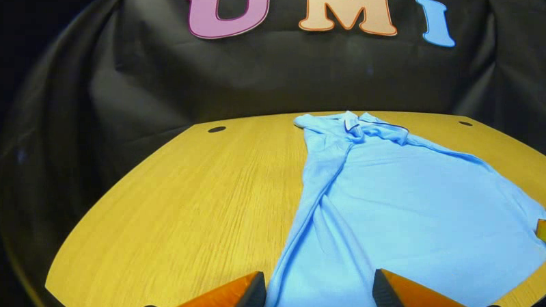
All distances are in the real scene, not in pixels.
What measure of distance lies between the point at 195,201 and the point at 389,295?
0.834 feet

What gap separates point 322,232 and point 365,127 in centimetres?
32.7

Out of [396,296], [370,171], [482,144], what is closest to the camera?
[396,296]

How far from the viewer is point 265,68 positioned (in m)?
0.65

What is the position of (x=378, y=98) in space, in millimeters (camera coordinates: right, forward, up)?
(348, 671, 228)

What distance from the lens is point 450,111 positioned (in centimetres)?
63.9

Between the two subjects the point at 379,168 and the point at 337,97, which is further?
the point at 337,97

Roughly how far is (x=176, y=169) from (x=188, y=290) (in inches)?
11.32

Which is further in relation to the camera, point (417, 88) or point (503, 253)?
point (417, 88)

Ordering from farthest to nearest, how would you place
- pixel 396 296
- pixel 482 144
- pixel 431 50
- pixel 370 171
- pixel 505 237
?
pixel 431 50, pixel 482 144, pixel 370 171, pixel 505 237, pixel 396 296

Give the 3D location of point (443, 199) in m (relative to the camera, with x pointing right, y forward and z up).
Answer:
(0.203, 0.198, -0.057)

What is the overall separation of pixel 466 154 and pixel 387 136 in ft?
0.54

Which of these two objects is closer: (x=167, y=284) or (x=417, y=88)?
(x=167, y=284)

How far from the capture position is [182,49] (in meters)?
0.61

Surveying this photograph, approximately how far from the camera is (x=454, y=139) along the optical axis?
0.39 metres

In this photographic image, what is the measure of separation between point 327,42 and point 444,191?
61.2cm

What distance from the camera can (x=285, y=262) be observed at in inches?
6.16

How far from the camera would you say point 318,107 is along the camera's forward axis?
69.5 centimetres

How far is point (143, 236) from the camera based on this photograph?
0.21 meters

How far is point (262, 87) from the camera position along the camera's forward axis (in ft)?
2.21

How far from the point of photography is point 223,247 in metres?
0.19

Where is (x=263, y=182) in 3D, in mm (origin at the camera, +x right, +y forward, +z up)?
(-14, 301, -45)

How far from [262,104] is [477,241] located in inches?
26.60
